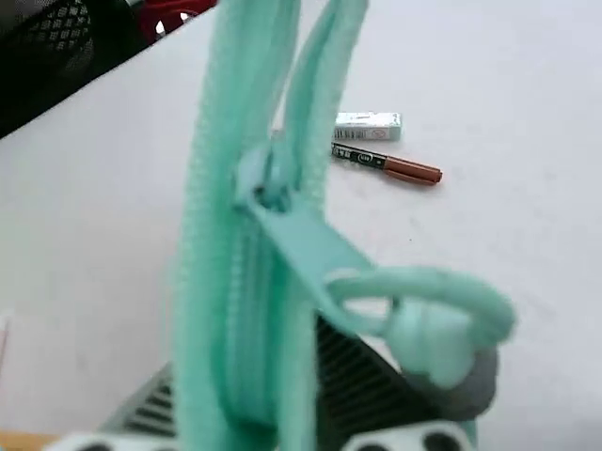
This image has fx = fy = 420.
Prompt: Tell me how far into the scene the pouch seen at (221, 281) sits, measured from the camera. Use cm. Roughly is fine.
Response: About 13 cm.

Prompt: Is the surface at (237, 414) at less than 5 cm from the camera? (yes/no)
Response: No.

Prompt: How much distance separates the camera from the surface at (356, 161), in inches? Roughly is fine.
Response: About 13 in.

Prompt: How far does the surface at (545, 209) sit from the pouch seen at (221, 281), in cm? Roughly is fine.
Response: About 24 cm.

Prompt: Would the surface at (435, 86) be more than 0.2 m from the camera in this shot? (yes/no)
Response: Yes.

